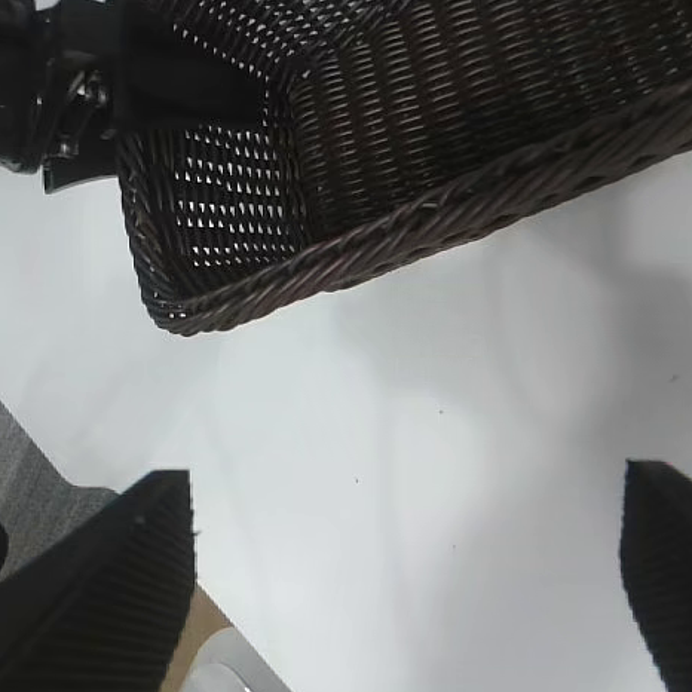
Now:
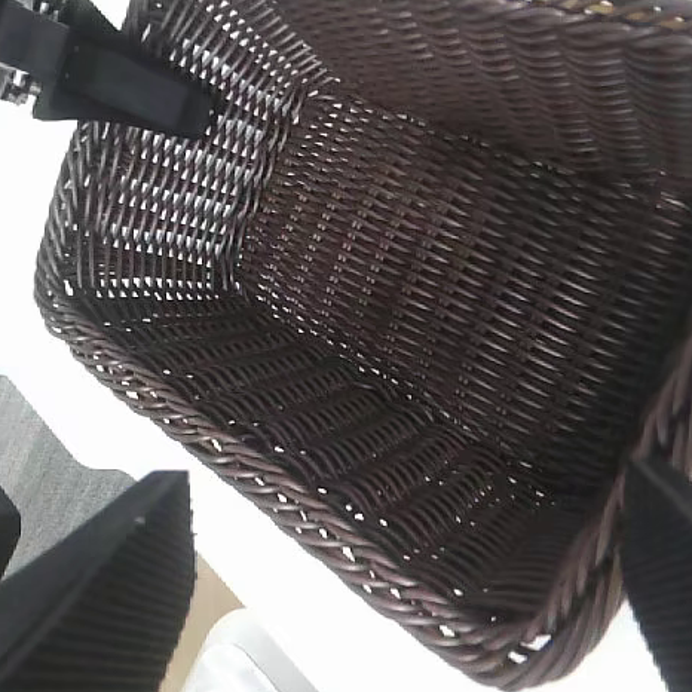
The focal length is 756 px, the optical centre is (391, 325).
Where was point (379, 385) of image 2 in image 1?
moved
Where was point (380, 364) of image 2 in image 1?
moved
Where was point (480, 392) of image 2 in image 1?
moved
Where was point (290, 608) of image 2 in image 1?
[278, 624]
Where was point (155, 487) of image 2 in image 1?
on the gripper
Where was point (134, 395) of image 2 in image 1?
moved
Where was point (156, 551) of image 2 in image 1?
on the gripper
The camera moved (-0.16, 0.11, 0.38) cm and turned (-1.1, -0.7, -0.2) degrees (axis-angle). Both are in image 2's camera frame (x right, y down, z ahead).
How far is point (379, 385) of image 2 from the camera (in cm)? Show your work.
In image 1: it moved, so can't triangulate
Depth ≈ 34.3 cm
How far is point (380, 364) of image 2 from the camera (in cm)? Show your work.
In image 1: it moved, so can't triangulate
Depth ≈ 34.7 cm
